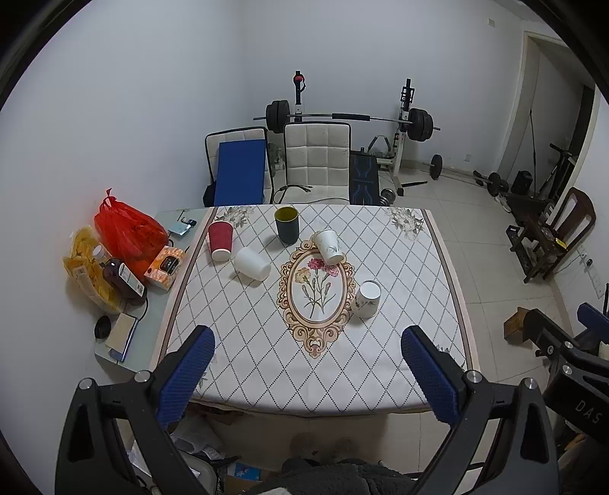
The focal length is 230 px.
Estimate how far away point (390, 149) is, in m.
2.27
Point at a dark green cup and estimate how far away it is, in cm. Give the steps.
Position in the image: (286, 217)
Endpoints: (284, 207), (292, 244)
Size in pixels = √((292 − 284)² + (244 − 207)²) = 38 px
True size ≈ 12.5 cm
Distance from the camera = focal length × true size ÷ size in pixels = 230 × 12.5 ÷ 38 = 75.7 cm
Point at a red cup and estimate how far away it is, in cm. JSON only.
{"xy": [220, 231], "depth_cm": 73.7}
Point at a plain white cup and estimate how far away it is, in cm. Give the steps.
Position in the image: (248, 262)
Endpoints: (235, 256), (269, 272)
Size in pixels = √((269 − 235)² + (272 − 256)²) = 38 px
True size ≈ 11.2 cm
Distance from the camera = focal length × true size ÷ size in pixels = 230 × 11.2 ÷ 38 = 67.8 cm
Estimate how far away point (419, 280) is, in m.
0.66
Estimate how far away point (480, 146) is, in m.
2.09
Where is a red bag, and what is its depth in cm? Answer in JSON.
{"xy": [132, 236], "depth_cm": 63.7}
